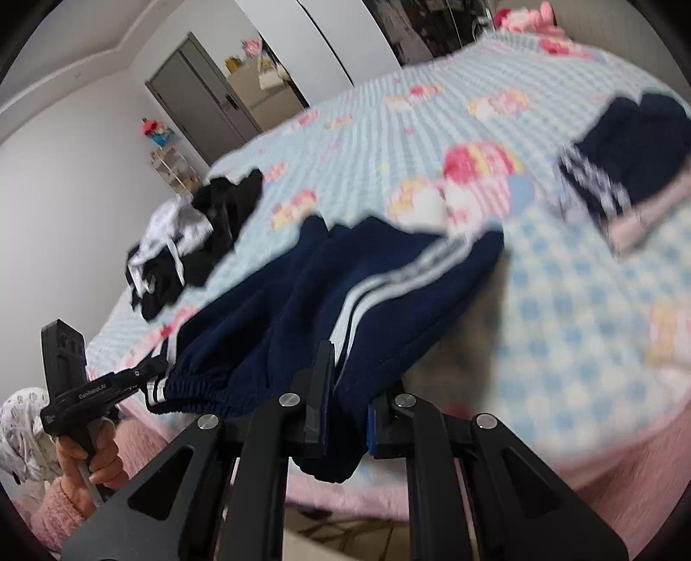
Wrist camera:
Operator: Point to the bed, then give the depth in centimetres.
Robot: column 388, row 108, 66.6 cm
Operator: I need to know if the spot at pixel column 515, row 134 is closer than 70 cm to the camera. Return a boolean.
Robot: True
Operator: I want the one farther from the camera, the spot at pixel column 316, row 86 or the spot at pixel column 503, row 227.
Robot: spot at pixel column 316, row 86
